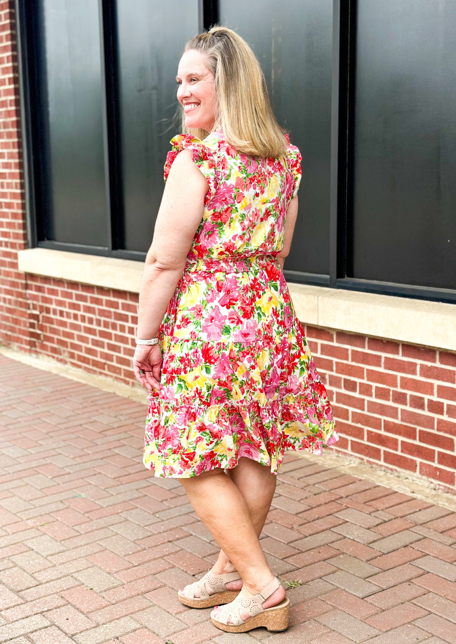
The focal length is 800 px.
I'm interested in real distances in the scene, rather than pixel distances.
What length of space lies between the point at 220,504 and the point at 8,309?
16.9 feet

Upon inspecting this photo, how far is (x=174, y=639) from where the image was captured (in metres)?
2.81

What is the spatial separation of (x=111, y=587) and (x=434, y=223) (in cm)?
230

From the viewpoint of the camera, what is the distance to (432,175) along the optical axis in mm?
3963

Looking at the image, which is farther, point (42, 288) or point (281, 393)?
point (42, 288)

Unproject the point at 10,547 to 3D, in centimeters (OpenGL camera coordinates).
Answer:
(-98, -101, -357)

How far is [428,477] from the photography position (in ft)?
13.2

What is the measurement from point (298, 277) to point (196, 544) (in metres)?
1.84

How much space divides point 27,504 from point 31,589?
0.89 metres

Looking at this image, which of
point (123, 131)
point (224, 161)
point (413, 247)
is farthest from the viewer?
point (123, 131)

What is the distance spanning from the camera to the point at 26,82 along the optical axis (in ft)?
22.5

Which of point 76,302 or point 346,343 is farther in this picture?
point 76,302

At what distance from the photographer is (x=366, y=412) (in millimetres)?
4320

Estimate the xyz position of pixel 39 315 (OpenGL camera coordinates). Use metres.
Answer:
(-1.67, 0.06, -7.07)

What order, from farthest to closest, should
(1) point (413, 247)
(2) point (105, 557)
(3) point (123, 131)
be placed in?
(3) point (123, 131), (1) point (413, 247), (2) point (105, 557)

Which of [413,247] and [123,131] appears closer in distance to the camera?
[413,247]

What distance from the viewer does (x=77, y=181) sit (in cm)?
666

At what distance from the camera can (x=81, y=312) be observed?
6.50 metres

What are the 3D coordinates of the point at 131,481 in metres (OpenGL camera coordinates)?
(-0.52, -0.86, -4.31)

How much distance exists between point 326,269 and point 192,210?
216 cm

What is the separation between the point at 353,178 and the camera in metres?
4.38

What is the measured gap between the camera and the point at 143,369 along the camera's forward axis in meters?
2.83

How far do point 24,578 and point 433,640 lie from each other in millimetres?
1635
